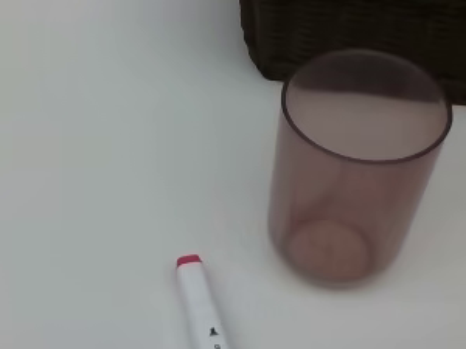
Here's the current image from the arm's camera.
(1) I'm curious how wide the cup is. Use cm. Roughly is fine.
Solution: 6 cm
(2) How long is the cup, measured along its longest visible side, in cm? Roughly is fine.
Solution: 10 cm
